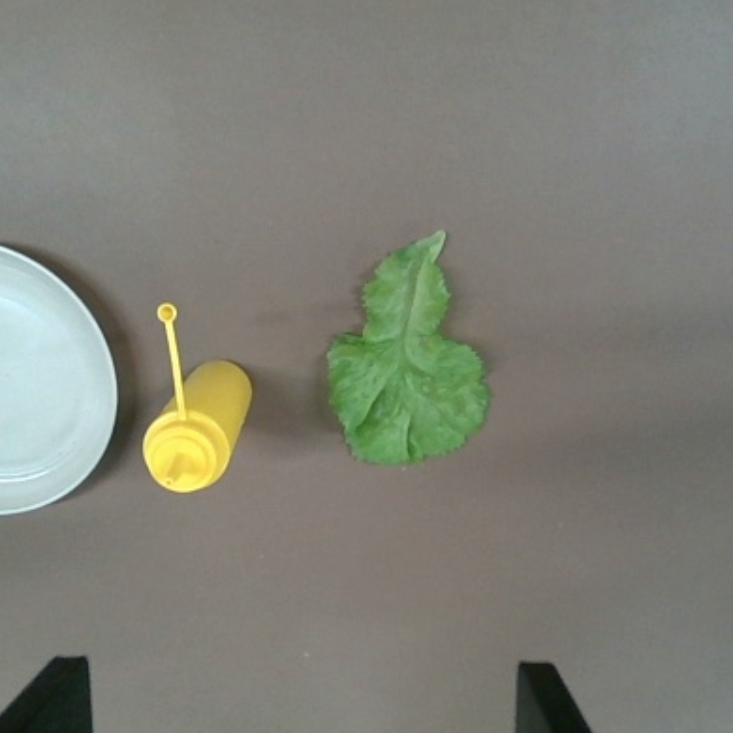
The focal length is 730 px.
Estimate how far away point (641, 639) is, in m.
0.603
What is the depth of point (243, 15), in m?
0.467
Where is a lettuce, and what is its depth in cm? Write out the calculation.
Position in the image: (403, 359)
Endpoints: (373, 272), (429, 457)
Size in the image = sqrt((429 - 373)^2 + (457 - 272)^2) = 193 px
Physical size ≈ 14.3 cm
Distance = focal length * physical size / size in the image = 730 * 14.3 / 193 = 54.1 cm
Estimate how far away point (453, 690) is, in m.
0.613
